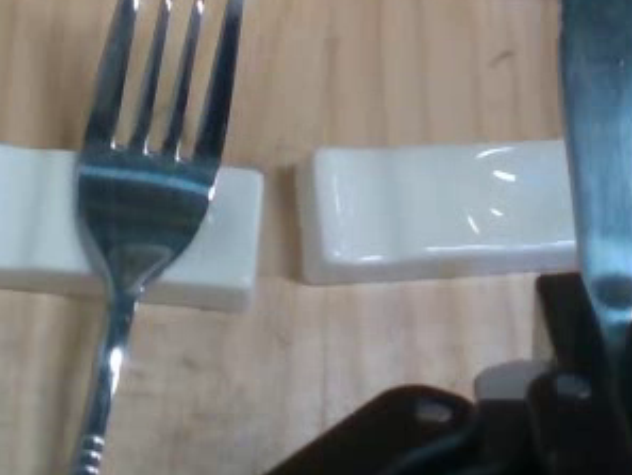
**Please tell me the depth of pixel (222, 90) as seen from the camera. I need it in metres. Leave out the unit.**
0.313

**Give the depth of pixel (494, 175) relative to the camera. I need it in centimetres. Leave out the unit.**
32.8

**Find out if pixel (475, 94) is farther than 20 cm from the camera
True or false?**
true

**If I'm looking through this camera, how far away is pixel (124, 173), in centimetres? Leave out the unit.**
30.2

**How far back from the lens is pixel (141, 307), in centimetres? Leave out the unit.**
31.9

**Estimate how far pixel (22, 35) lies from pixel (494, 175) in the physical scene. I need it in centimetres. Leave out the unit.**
12.8

